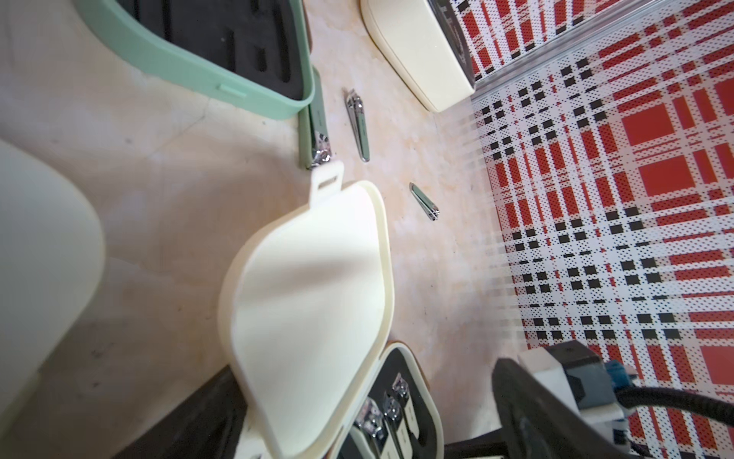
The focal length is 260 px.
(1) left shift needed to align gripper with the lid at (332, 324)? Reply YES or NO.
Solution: YES
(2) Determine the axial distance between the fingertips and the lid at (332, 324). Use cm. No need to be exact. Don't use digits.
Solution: four centimetres
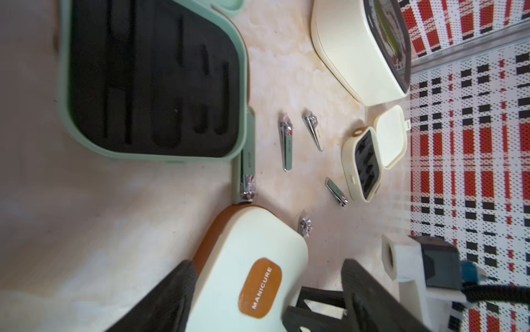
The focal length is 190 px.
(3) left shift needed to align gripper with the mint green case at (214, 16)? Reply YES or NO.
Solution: YES
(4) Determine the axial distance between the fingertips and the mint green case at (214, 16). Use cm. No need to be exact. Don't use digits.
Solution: eleven centimetres
